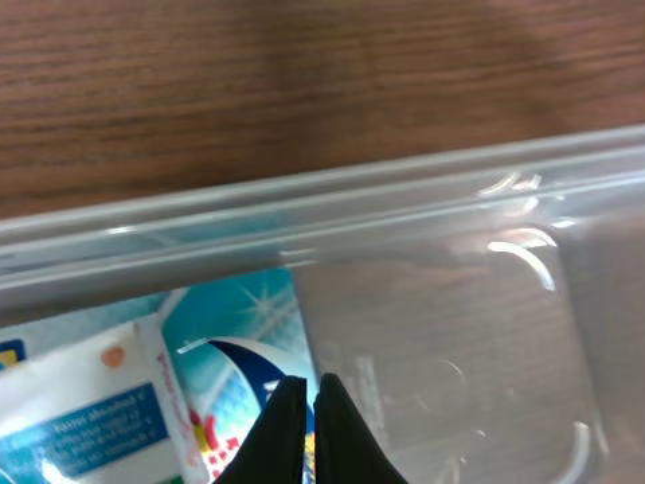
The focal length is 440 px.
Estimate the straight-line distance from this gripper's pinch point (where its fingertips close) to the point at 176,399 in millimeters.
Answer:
44

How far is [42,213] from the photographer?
0.157 m

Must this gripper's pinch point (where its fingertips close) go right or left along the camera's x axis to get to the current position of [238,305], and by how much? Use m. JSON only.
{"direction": "left", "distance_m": 0.020}

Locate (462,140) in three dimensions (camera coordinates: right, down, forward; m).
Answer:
(0.059, -0.043, 0.188)

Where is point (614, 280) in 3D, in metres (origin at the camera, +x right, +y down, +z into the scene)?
(0.125, 0.016, 0.192)

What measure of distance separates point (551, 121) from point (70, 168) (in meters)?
0.201

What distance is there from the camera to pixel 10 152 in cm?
15.7

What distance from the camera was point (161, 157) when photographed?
166 millimetres

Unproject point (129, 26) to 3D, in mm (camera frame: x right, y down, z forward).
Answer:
(-77, -87, 170)

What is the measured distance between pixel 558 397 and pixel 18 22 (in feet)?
0.861

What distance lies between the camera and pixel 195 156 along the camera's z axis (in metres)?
0.168

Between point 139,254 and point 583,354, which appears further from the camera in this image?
point 583,354

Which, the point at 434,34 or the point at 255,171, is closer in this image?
the point at 255,171

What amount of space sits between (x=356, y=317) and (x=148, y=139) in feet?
0.350

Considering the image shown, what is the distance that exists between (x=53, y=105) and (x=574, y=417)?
0.242 metres

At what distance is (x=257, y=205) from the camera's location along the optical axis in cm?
17.0

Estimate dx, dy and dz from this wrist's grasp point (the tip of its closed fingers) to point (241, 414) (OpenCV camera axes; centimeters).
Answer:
(-1.8, 1.7, 3.2)

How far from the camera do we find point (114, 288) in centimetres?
15.8

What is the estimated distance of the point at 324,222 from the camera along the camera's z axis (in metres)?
0.174

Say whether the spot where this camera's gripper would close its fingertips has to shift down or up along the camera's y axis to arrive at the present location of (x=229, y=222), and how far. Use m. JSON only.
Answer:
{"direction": "up", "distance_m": 0.041}

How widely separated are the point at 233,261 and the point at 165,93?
72 mm

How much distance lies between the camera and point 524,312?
183mm

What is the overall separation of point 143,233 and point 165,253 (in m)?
0.011

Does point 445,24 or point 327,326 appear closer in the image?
point 327,326

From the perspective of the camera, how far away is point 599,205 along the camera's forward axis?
7.69 inches
